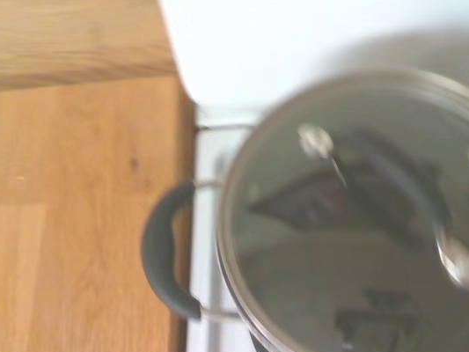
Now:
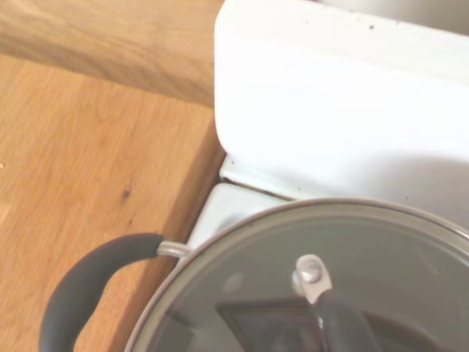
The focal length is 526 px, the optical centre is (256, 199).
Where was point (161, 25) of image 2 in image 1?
[97, 29]
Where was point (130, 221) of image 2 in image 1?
[147, 181]
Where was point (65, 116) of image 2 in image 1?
[56, 123]
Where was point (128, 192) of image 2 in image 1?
[134, 160]
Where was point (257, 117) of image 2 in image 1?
[216, 64]
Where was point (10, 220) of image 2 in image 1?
[48, 215]
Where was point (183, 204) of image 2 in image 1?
[180, 154]
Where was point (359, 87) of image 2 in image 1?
[286, 12]
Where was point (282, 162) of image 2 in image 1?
[245, 94]
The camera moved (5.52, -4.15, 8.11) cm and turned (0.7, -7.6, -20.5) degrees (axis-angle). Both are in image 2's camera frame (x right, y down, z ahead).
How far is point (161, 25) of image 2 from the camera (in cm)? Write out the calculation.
In image 1: (97, 29)
Lens distortion: small
With the camera's turn undone = (97, 29) rotated by (-0.7, 7.6, 20.5) degrees = (235, 8)
Parallax in x = 235 - 161 = 74 px
Pixels from centre = 235 - 256 = -21 px
Depth = (focal length * move right - pixels from centre * move ahead) / parallax = (526 * 5.52 - (-21) * 8.11) / 74 = (2903.52 - (-170.31)) / 74 = 3073.83 / 74 = 41.5 cm
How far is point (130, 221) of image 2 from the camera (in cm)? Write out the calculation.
In image 1: (147, 181)
Lens distortion: small
With the camera's turn undone = (147, 181) rotated by (-0.7, 7.6, 20.5) degrees = (229, 163)
Parallax in x = 229 - 130 = 99 px
Pixels from centre = 229 - 256 = -27 px
Depth = (focal length * move right - pixels from centre * move ahead) / parallax = (526 * 5.52 - (-27) * 8.11) / 99 = (2903.52 - (-218.97)) / 99 = 3122.49 / 99 = 31.5 cm
